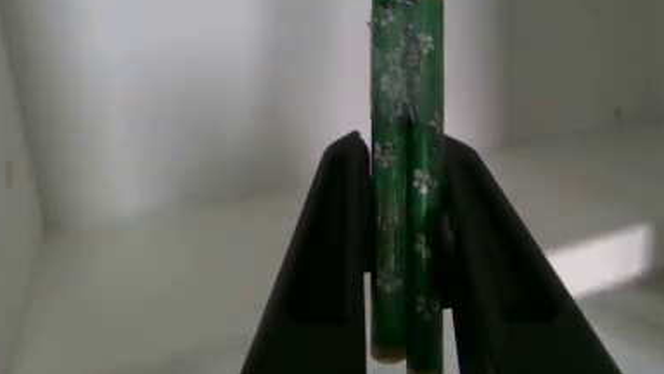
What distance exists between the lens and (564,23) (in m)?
0.327

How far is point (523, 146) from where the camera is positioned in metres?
0.331

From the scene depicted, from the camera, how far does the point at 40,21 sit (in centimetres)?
23.3

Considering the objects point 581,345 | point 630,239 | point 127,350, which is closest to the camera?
point 581,345

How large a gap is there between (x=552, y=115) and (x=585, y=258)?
0.575 feet

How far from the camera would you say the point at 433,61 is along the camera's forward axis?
11.0 cm

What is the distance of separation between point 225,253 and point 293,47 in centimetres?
11.2

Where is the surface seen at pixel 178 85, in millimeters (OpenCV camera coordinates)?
(-70, -46, 257)

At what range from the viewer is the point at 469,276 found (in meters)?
0.087

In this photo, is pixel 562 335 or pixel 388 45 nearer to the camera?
pixel 562 335

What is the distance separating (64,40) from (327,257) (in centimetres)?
19.6

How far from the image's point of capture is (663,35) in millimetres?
354

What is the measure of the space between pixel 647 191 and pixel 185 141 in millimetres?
205

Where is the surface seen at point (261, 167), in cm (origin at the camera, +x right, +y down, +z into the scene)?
(-3.5, -1.0, 27.6)

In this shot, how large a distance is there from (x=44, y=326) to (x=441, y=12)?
0.464 ft

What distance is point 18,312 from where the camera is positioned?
16.7 centimetres

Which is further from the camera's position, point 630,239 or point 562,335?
point 630,239

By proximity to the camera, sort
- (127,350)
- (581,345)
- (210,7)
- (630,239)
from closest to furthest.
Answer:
(581,345)
(127,350)
(630,239)
(210,7)

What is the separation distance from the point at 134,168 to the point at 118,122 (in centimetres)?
2.2

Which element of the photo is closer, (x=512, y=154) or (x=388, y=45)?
(x=388, y=45)

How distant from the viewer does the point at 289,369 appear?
2.89 inches

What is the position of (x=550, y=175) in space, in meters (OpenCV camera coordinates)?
(0.105, -0.005, 0.263)

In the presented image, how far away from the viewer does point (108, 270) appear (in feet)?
0.668
